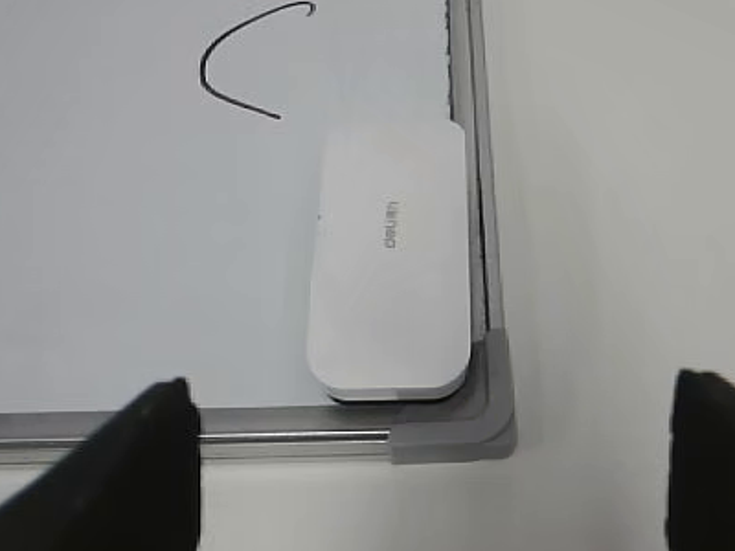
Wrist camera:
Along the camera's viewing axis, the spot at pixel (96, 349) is 37.5 centimeters out.
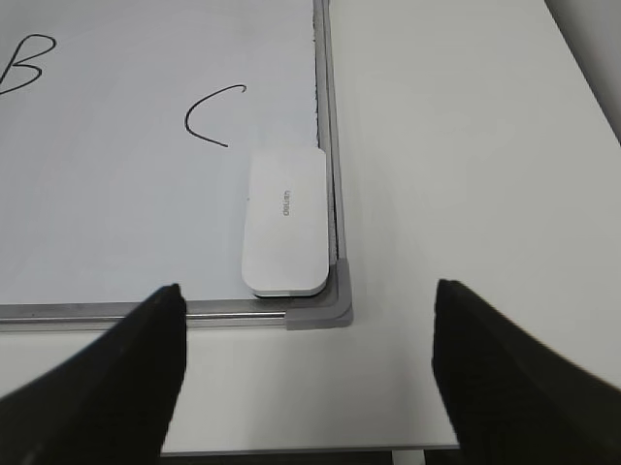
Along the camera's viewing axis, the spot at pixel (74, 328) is 33.7 centimeters out.
